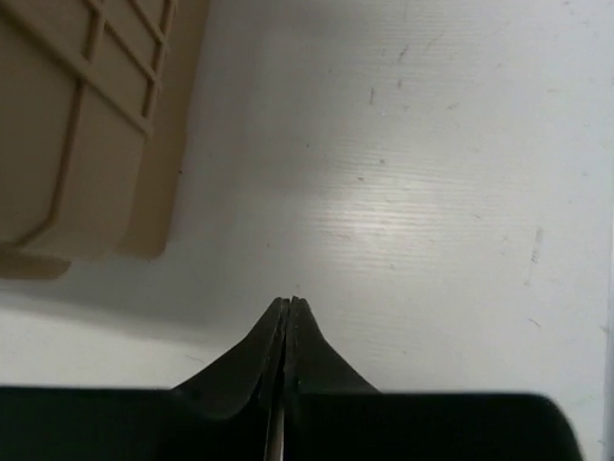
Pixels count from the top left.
point <239, 40> depth estimate (centimetres): 40.9
camera range to point <445, 345> (centimetres): 35.1
point <445, 345> to point <269, 201> straight line (centimetres): 17.8
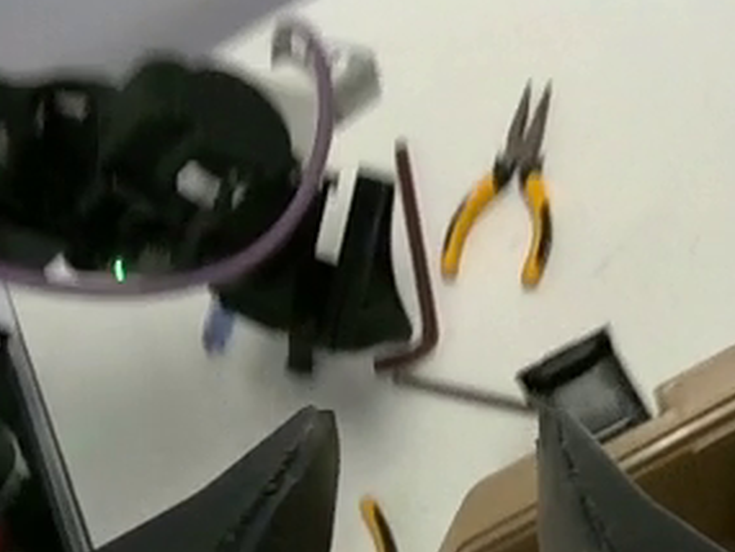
point <511, 364> depth estimate (centimetres): 64.2
camera range to point <39, 426> (centimetres): 74.3
point <130, 132> to point <39, 426> straight line (centimetres): 37.6
